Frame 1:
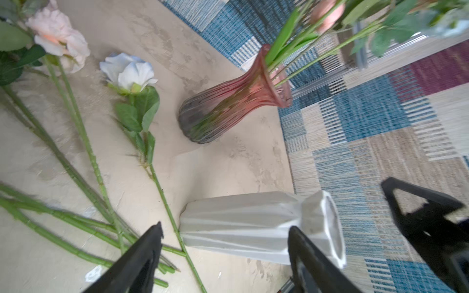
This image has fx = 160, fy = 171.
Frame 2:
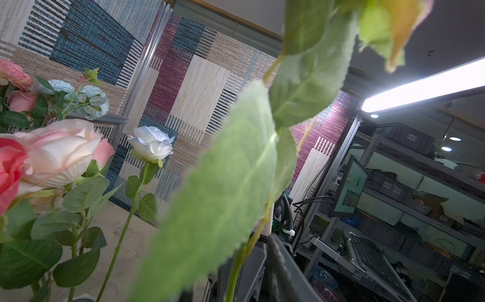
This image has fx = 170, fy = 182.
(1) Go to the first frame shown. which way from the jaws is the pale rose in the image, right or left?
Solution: Left.
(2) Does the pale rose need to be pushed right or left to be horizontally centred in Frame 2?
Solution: Right.
